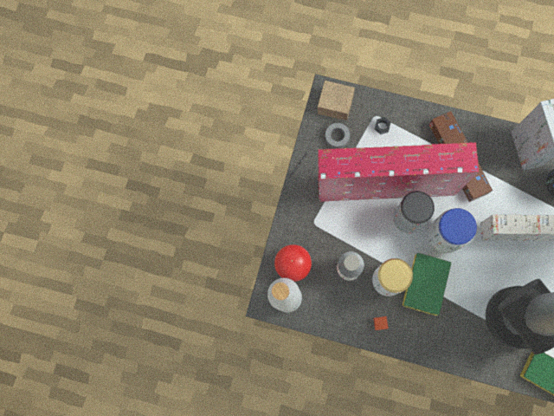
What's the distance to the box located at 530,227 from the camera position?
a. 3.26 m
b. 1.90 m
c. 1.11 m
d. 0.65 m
c
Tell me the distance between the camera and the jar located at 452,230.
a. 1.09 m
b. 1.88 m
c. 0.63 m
a
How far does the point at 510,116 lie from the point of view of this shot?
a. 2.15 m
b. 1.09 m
a
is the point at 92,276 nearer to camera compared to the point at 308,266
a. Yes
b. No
b
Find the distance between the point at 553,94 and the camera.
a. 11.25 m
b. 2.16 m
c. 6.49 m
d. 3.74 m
b
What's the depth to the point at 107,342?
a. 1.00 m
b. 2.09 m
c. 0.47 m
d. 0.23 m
b
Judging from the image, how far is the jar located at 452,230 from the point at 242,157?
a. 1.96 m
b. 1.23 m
b
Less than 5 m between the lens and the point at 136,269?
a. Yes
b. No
a
